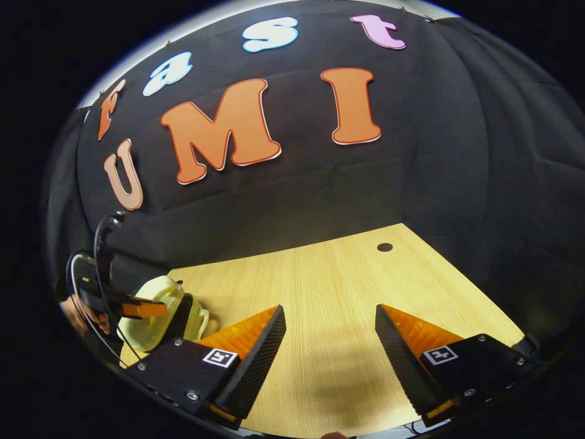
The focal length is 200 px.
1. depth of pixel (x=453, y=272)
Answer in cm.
Looks like 37.6 cm.
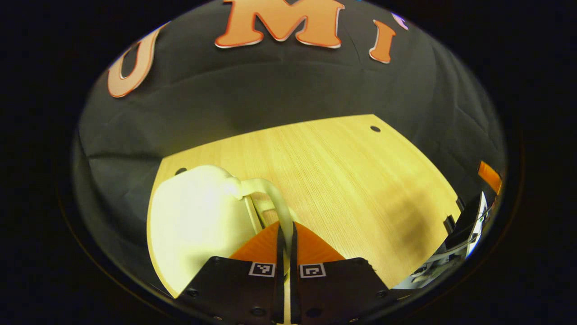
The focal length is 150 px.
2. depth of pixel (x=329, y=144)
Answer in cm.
Looks like 45.4 cm.
